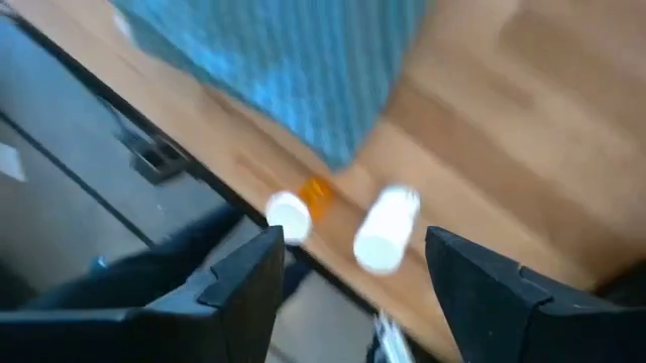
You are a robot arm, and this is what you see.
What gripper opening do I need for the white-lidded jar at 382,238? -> About 3.9 cm across.
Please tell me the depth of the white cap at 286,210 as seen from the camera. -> About 30.4 cm.
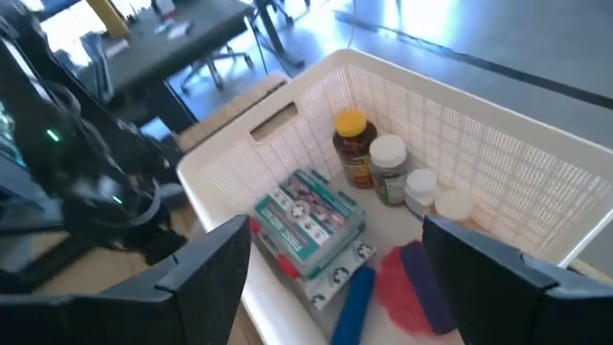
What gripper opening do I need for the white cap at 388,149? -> About 5.1 cm across.
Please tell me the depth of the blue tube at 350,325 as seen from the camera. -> About 39.4 cm.
